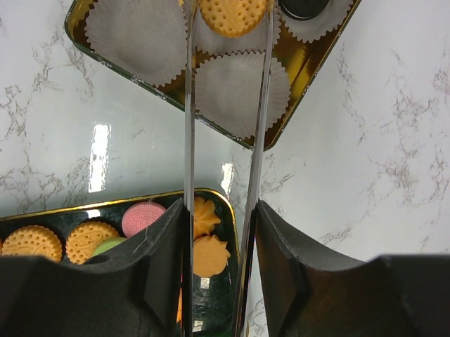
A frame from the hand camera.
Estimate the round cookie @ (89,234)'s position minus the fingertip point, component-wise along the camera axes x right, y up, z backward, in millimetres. (-118, -38, -96)
